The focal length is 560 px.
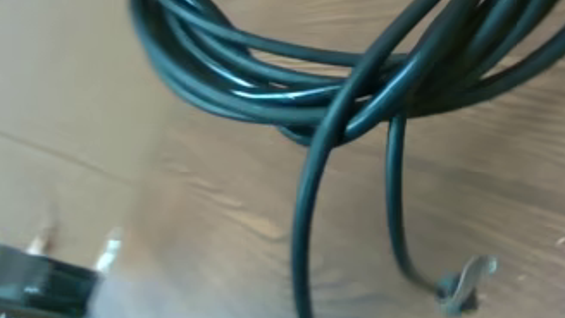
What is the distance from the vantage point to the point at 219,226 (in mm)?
587

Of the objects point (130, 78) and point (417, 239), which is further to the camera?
point (130, 78)

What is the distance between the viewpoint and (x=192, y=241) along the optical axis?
631 millimetres

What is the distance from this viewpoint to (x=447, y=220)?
33.0cm

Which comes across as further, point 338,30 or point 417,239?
point 338,30

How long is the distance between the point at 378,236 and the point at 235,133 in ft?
0.995

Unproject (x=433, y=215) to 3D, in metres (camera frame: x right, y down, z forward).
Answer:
(0.092, 0.035, 0.341)

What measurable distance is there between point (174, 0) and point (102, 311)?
75.7 cm

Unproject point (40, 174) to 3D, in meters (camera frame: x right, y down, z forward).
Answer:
(-0.351, 0.022, 0.817)

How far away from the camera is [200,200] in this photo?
65.3cm

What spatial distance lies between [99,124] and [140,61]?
0.375ft

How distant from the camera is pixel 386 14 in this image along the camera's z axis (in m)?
0.466

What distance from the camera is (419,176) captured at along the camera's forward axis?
0.363 m

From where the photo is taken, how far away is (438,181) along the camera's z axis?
347 millimetres

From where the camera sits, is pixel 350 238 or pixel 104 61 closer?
pixel 350 238

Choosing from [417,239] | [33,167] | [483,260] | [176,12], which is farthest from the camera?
[33,167]

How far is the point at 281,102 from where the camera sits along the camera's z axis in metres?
0.120

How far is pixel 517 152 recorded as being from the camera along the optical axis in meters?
0.305

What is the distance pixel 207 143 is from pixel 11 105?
0.987ft

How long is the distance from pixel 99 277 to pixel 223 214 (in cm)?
39.3

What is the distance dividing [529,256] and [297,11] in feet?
1.393

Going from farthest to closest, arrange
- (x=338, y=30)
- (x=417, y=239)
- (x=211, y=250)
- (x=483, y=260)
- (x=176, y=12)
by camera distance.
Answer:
(x=211, y=250)
(x=338, y=30)
(x=417, y=239)
(x=483, y=260)
(x=176, y=12)

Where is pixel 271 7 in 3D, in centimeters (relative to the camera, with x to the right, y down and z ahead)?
(-1.4, -19.0, 69.9)
